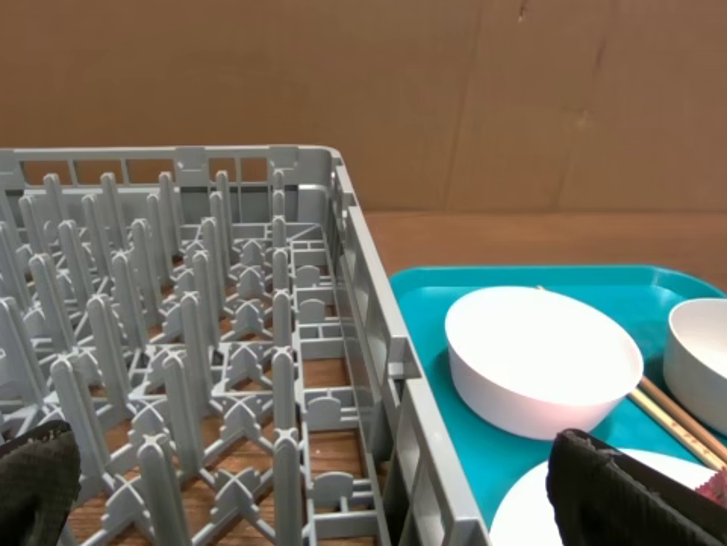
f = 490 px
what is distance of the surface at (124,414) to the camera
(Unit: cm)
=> Estimated at 29.0 centimetres.
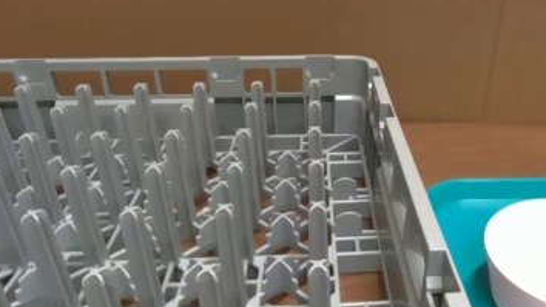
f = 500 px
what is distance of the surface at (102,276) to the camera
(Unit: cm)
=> Estimated at 24.2 centimetres.
